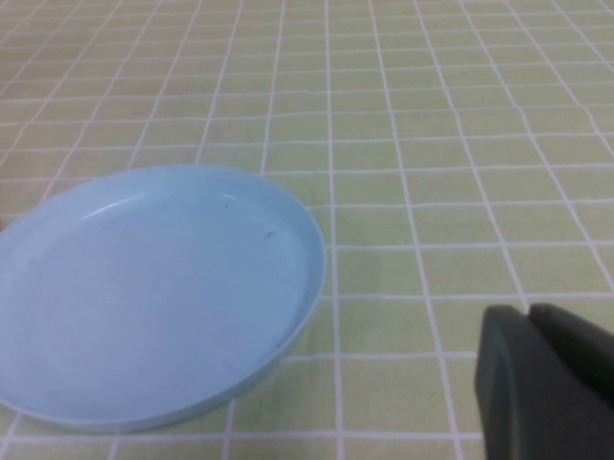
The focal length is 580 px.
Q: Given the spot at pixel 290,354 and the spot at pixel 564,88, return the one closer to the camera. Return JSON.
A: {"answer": "spot at pixel 290,354"}
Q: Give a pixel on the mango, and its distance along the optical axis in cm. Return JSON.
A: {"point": null, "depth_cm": null}
